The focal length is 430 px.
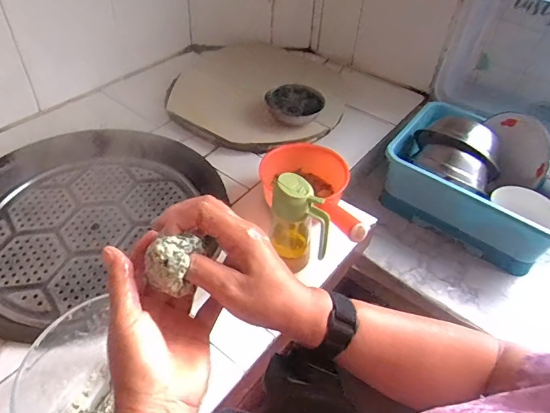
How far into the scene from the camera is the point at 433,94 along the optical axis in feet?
4.170

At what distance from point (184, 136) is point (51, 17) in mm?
438

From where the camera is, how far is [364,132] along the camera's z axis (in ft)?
3.746

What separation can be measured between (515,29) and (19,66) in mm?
1247

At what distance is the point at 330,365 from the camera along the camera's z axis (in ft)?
1.216

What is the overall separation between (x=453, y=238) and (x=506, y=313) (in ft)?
0.805

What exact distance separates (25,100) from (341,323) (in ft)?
3.489

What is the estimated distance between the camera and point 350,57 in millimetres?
1787

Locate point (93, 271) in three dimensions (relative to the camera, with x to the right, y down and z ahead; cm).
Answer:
(-34.2, 12.3, 80.4)

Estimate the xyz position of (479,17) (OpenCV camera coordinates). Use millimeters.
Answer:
(528, -486, 1102)

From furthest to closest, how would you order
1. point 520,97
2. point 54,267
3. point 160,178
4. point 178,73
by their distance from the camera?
point 178,73, point 520,97, point 160,178, point 54,267

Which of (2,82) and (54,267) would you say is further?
(2,82)

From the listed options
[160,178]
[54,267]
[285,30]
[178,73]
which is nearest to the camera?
[54,267]

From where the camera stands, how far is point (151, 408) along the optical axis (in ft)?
0.954

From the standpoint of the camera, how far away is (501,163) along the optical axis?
0.968 metres

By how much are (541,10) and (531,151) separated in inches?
13.67

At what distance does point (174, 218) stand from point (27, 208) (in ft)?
2.301

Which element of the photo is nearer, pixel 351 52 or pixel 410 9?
pixel 410 9

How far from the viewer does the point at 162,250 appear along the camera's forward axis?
32.6cm

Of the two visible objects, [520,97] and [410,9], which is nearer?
[520,97]

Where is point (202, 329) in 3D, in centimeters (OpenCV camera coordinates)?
(-6.1, 10.4, 36.3)

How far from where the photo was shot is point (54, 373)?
22.27 inches

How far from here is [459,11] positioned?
1.095 m
